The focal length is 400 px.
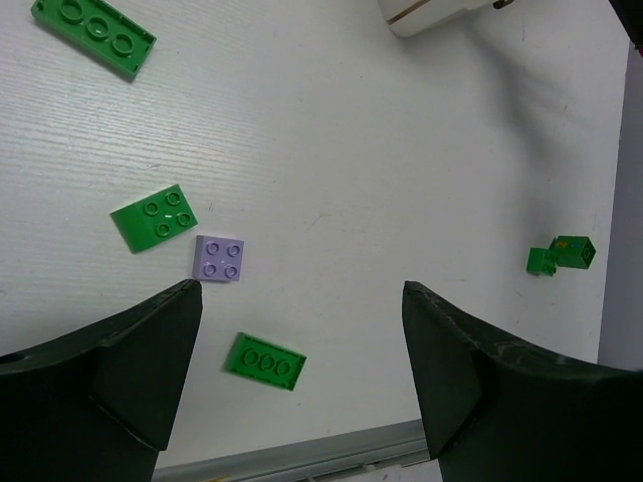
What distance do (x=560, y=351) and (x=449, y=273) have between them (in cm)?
27.3

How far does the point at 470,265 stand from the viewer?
1.505 ft

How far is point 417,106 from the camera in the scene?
404 mm

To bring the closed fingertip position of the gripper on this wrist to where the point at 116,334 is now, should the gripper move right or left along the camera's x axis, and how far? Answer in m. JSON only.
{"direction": "left", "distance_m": 0.040}

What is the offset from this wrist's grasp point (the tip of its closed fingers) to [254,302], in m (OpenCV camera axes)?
(-0.044, 0.031, 0.177)

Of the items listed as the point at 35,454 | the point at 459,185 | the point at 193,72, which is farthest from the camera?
the point at 459,185

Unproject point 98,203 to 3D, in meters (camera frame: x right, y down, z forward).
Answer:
(-0.146, -0.028, 0.265)

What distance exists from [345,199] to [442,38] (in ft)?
0.70

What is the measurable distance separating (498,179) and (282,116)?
292mm

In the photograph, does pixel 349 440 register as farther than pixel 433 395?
Yes

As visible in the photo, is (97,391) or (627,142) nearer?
(97,391)

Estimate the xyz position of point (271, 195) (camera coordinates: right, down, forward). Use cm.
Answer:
(-3.5, -4.1, 32.9)

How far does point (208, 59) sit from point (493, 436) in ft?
1.00

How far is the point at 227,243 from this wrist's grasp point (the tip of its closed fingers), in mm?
157

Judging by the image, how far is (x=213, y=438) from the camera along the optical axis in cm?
31.4

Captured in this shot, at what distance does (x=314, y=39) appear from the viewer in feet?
1.12

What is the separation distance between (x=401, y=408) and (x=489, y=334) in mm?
361

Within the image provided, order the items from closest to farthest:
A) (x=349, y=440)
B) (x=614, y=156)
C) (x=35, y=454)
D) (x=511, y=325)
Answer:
(x=35, y=454), (x=349, y=440), (x=511, y=325), (x=614, y=156)

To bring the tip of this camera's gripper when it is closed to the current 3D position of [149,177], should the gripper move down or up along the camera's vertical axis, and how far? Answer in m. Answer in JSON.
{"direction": "up", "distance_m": 0.065}

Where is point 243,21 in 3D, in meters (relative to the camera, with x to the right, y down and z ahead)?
(-0.055, -0.176, 0.308)

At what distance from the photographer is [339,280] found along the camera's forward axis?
1.205 feet

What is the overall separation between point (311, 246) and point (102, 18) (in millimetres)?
223

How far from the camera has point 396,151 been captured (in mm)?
393

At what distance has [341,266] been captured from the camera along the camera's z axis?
367 millimetres

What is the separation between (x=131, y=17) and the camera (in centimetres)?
26.9

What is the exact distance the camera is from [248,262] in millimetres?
322

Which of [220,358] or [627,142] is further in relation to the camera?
[627,142]
